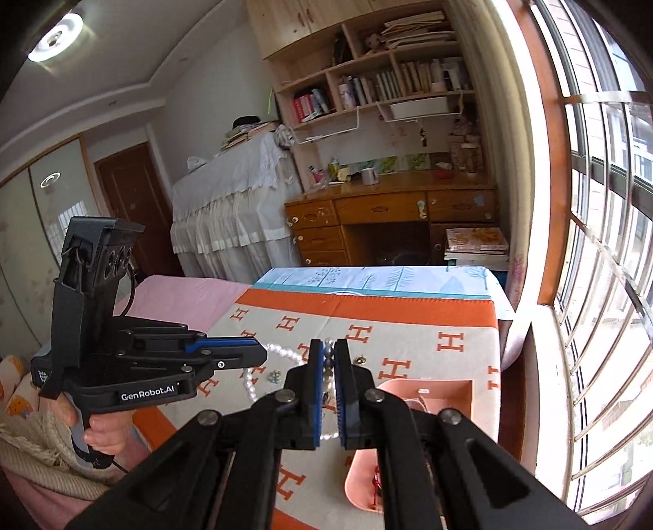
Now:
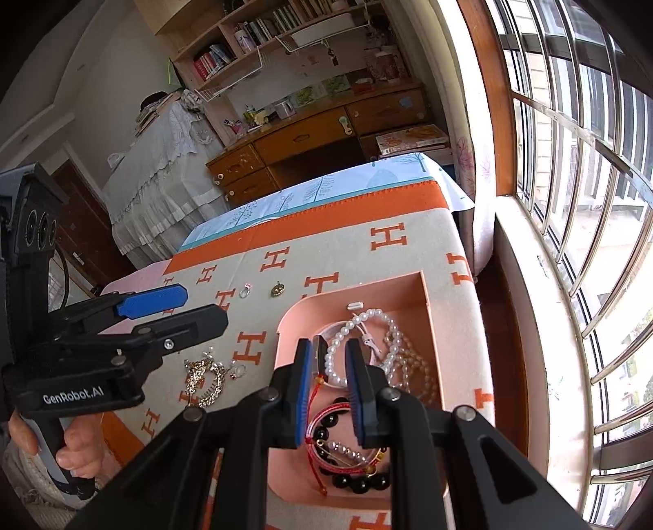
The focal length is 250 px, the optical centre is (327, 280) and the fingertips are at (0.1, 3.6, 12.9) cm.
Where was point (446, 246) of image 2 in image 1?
[489, 359]
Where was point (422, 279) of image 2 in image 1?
[472, 386]
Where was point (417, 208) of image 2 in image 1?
[475, 324]
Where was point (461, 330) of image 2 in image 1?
[484, 422]
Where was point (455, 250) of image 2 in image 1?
[495, 364]
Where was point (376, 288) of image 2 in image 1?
[439, 384]
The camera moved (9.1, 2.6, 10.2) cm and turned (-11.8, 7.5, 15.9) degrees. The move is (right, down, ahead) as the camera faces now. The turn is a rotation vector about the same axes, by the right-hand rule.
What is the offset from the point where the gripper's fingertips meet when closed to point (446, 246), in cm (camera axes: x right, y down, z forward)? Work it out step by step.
In image 1: (489, 359)
Lens distortion: too large to triangulate
Estimated depth ≈ 26.2 cm
Right of the camera ≈ 13.7 cm
Down from the camera ≈ -4.0 cm
Offset = (right, down, depth) − fingertips = (13.7, -4.0, 26.2) − (0.1, 3.6, 12.9) = (13.6, -7.6, 13.3) cm
Between the fingers? no
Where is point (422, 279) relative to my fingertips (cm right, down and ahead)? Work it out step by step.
In image 1: (472, 386)
Lens distortion: too large to triangulate
Estimated depth ≈ 19.2 cm
Right of the camera ≈ 7.7 cm
Down from the camera ≈ -0.1 cm
Offset = (right, down, depth) − fingertips = (7.7, -0.1, 19.2) − (0.1, 3.6, 12.9) = (7.6, -3.7, 6.3) cm
Between the fingers? no
